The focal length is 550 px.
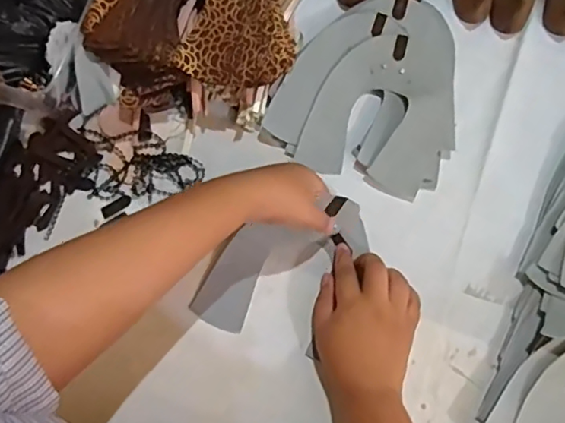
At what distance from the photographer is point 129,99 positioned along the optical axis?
53.4 cm

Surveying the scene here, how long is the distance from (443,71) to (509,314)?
9.86 inches

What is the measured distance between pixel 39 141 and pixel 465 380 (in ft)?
1.53

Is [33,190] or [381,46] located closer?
[33,190]

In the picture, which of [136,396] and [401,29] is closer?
[136,396]

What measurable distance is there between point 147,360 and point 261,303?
0.11 meters

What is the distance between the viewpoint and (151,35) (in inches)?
20.01

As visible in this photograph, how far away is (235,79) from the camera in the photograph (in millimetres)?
512

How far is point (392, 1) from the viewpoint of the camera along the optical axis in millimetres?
592

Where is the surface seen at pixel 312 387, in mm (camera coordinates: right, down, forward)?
(25, 153, 489)

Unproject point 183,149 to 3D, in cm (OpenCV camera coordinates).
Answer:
(-10.1, -6.3, 55.3)

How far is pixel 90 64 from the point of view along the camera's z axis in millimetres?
532

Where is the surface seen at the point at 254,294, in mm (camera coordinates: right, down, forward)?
(-27, 76, 513)

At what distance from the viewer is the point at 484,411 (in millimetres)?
492

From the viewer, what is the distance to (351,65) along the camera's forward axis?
22.54 inches

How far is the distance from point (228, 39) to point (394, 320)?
0.29 m

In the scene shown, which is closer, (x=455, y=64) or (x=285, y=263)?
(x=285, y=263)

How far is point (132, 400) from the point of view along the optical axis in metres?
0.47

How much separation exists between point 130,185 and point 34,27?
17.1 cm

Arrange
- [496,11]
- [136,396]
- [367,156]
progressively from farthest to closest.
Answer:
1. [496,11]
2. [367,156]
3. [136,396]

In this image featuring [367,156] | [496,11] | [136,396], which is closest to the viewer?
[136,396]

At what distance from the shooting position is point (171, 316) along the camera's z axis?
0.50 meters

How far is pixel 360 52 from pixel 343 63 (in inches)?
0.90
